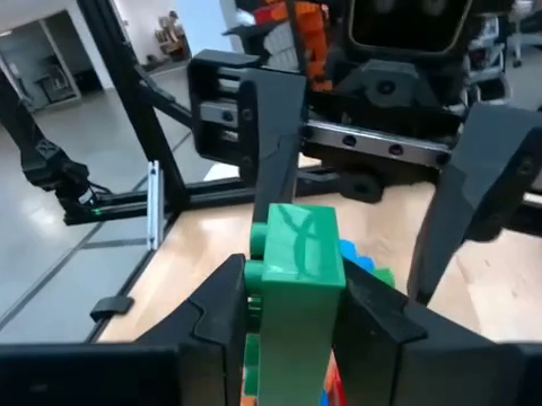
> what is distance of the green block near (297, 254) to the camera
Answer in a sentence.
In this image, the depth of the green block near (297, 254) is roughly 89 mm.
> What's the camera depth reading for pixel (280, 45)? Answer in a sentence.
Along the camera's viewing axis, pixel (280, 45) is 2451 mm out.
> how far behind pixel (478, 293), depth-wise, is pixel (128, 332)? Answer in a sentence.
The depth of pixel (128, 332) minus the depth of pixel (478, 293) comes out to 72 mm.
> How far does the camera sit from pixel (73, 34)? Answer in a sentence.
The camera is separated from pixel (73, 34) by 4944 mm.
> Measure pixel (73, 34) to the green block near (297, 254), straight line. Answer in a sentence.
The estimated distance from the green block near (297, 254) to pixel (73, 34) is 6091 mm.
> What distance is pixel (519, 169) from the camera at? Answer in a sentence.
In this image, the depth of pixel (519, 169) is roughly 133 mm.
> Kindly provide the distance between pixel (97, 275) and pixel (478, 293). Answer in a sentence.
The distance from pixel (97, 275) to pixel (478, 293) is 2064 mm.
> which one closer to camera, pixel (97, 275) or pixel (213, 349)? Answer in a sentence.
Out of pixel (97, 275) and pixel (213, 349), closest to the camera is pixel (213, 349).
